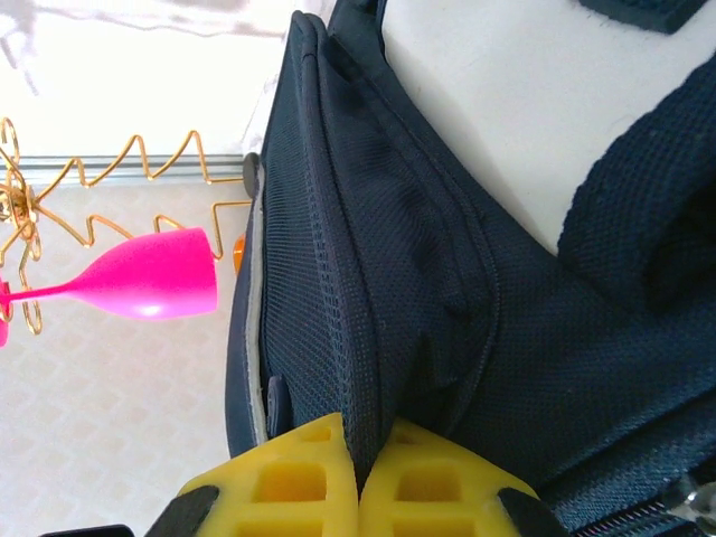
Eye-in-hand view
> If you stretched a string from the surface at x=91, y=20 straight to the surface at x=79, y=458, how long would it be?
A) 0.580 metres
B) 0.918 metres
A
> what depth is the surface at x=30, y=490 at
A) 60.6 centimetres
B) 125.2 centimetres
A
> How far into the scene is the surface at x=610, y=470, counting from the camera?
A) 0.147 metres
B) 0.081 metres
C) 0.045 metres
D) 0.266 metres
B
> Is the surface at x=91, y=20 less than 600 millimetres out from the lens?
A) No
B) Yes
B
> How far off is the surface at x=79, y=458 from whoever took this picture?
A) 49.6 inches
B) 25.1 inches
B
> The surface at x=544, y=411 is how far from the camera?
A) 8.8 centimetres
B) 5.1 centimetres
A
